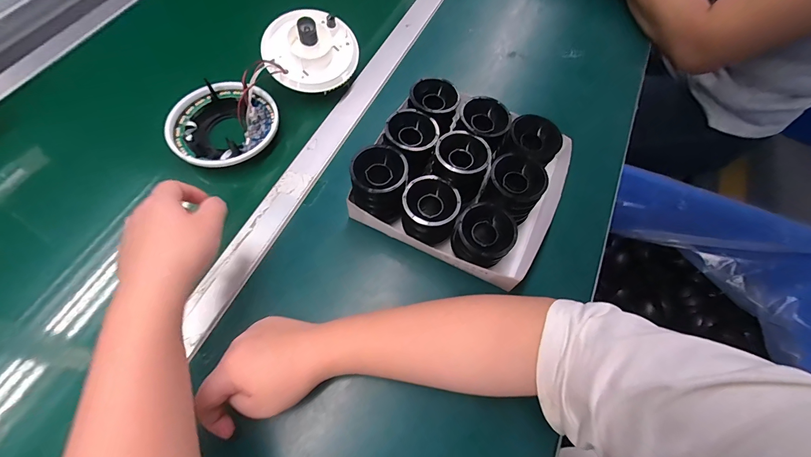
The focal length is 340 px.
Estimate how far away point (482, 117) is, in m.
0.38
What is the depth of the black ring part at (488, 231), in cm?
35.0
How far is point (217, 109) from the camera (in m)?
0.43
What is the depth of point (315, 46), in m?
0.43
